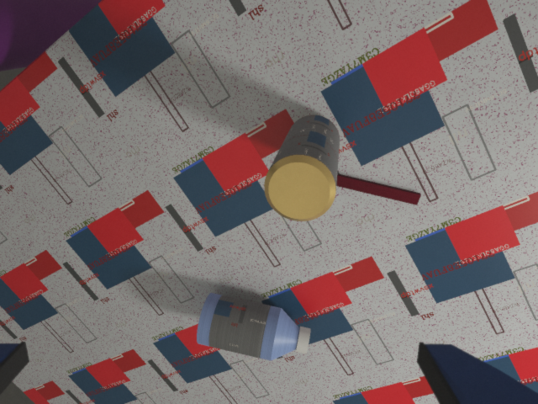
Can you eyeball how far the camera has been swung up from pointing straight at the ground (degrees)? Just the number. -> 27
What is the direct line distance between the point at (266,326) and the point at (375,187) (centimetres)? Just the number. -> 20.3
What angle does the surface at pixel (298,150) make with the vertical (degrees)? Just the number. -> 0
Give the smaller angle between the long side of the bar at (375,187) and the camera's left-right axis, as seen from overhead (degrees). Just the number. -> 10
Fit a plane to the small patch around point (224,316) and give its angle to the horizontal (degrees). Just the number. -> 57
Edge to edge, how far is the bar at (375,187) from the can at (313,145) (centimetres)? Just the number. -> 1.7
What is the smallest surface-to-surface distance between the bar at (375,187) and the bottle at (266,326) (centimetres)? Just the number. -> 17.0
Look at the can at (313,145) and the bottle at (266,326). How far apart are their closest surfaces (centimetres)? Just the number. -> 18.3
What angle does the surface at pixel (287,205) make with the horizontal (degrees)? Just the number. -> 0
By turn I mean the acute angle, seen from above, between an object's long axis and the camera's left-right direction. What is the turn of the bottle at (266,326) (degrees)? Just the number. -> 7
